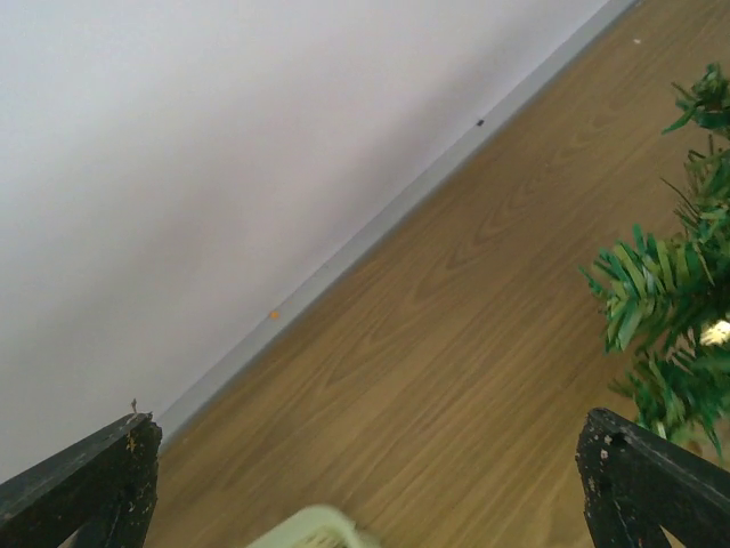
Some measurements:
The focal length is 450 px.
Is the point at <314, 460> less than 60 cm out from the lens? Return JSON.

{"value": true}

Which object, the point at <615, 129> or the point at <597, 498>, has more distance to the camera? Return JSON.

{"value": "point at <615, 129>"}

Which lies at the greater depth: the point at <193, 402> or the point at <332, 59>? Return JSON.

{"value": "point at <193, 402>"}

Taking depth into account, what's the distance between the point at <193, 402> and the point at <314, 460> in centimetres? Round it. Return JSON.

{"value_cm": 13}

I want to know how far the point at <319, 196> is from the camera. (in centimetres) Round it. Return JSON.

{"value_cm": 36}

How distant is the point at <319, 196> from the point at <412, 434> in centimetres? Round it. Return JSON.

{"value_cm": 19}

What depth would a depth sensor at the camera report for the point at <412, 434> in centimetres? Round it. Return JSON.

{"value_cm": 30}

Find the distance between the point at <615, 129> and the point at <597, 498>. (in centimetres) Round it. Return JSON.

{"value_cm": 37}

